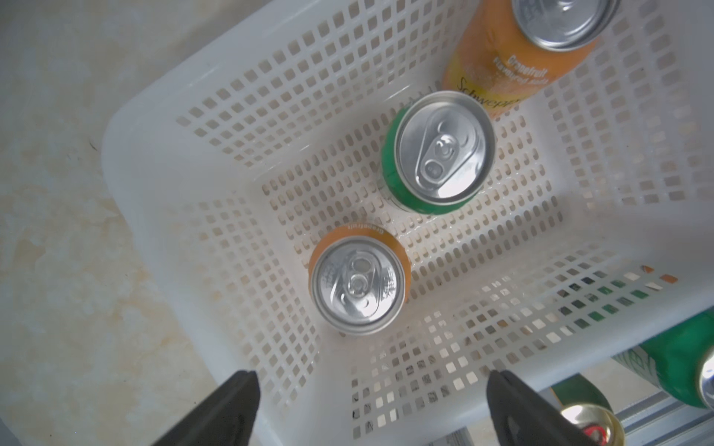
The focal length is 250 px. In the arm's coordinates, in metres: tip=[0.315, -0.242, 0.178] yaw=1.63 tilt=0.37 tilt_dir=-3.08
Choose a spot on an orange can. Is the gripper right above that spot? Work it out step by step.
Orange can: at (360, 265)
Spot straight below the gripper: (365, 317)
Error right in the picture ≈ -0.002 m
Error up in the picture ≈ 0.028 m
Picture right, in the arm's axes = (cos(yaw), sin(yaw)) = (cos(1.63), sin(1.63)) = (-0.059, 0.998)
Picture up, in the arm's axes = (-sin(yaw), cos(yaw)) = (-0.998, -0.059)
Move = error right · picture right + error up · picture up = -0.002 · (-0.059, 0.998) + 0.028 · (-0.998, -0.059) = (-0.028, -0.004) m
Goal = tip + move = (0.315, -0.242) + (-0.028, -0.004) = (0.287, -0.246) m
Distance to move = √((-0.028)² + (-0.004)²) = 0.028 m
Lined up (within 0.02 m)? 0.028 ≥ 0.02, so no
